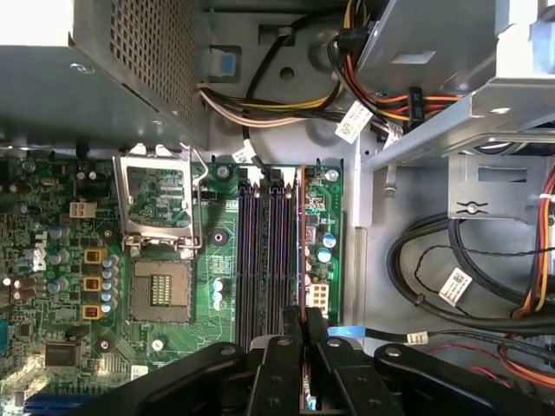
1. Does the width of the square processor socket @ (160, 283) exceed 1 in? Format: JSON
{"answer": true}
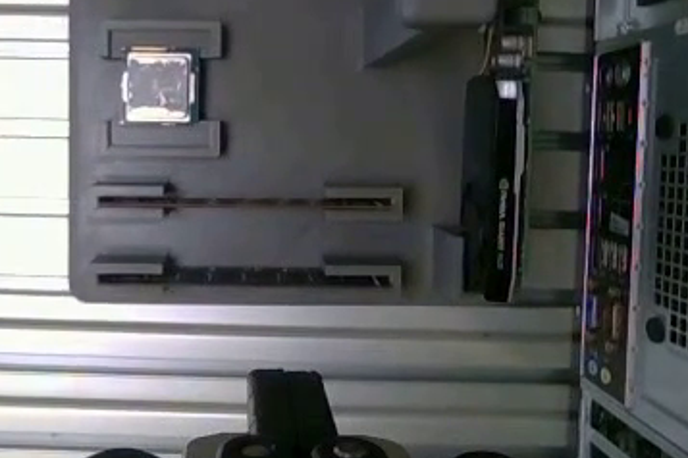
2. Does the width of the processor chip @ (160, 76) exceed 0.7 in? Format: JSON
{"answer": true}
